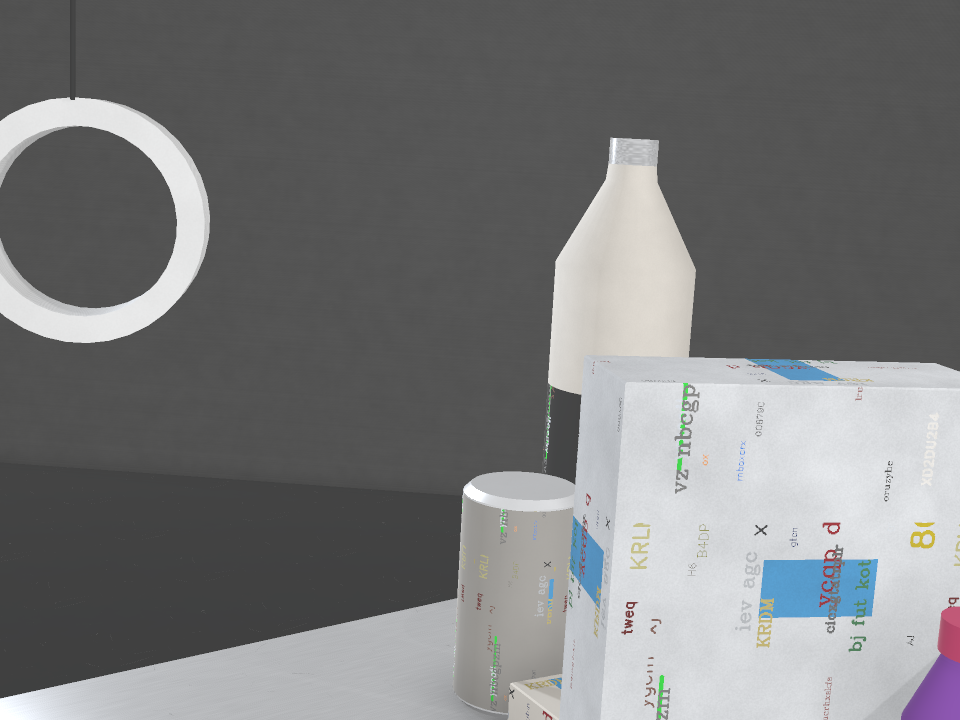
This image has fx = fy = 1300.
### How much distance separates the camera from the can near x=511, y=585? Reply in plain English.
The depth of the can near x=511, y=585 is 68 centimeters.

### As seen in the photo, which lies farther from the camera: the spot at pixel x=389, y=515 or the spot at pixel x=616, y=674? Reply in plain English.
Of the two, the spot at pixel x=389, y=515 and the spot at pixel x=616, y=674, the farther is the spot at pixel x=389, y=515.

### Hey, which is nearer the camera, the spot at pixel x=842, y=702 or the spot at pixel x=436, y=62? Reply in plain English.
Between the spot at pixel x=842, y=702 and the spot at pixel x=436, y=62, the lens is nearest to the spot at pixel x=842, y=702.

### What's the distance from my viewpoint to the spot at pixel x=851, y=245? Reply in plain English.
The distance from the camera to the spot at pixel x=851, y=245 is 359 centimeters.

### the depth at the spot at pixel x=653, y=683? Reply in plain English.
The photo places the spot at pixel x=653, y=683 at a depth of 52 centimeters.

